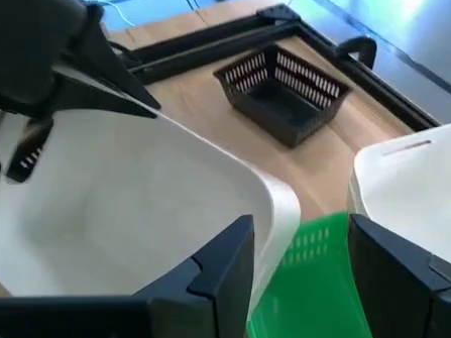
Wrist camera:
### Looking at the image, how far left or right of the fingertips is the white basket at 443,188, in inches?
That's 7.0 inches right.

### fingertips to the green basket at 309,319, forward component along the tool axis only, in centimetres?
Close to 13.7 centimetres.

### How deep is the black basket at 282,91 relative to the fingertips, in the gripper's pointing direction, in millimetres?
416 millimetres ahead.

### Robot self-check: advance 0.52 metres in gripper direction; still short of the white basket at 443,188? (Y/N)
N

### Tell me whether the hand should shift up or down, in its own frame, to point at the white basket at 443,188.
For pointing at the white basket at 443,188, the required vertical shift in the tool frame is down.

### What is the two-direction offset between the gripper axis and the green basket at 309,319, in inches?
Move the gripper 0.9 inches right and 6.9 inches down.

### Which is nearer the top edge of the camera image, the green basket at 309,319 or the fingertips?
The fingertips are closer to the top edge than the green basket at 309,319.

